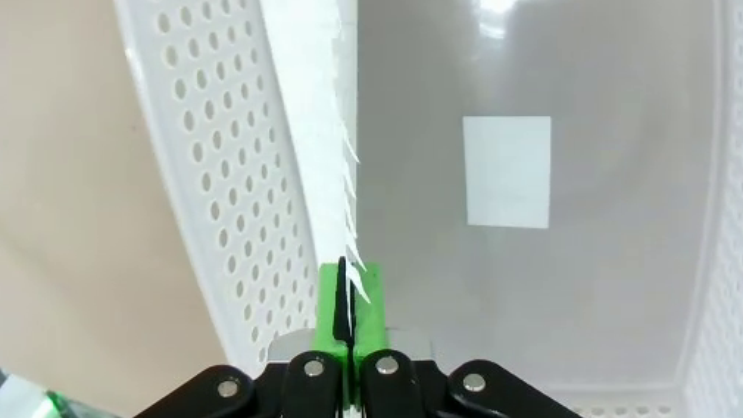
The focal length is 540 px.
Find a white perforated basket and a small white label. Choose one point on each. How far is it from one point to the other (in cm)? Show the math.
White perforated basket: at (178, 78), depth ≈ 17.9 cm
Small white label: at (506, 171), depth ≈ 21.5 cm
Difference in the image plane ≈ 12.8 cm
Depth difference = 21.5 - 17.9 = 3.6 cm
Total distance = √(difference in the image plane² + depth difference²) = √(12.8² + 3.6²) = 13.3 cm
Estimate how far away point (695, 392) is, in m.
0.210
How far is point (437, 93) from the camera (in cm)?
21.2
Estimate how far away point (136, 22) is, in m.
0.161
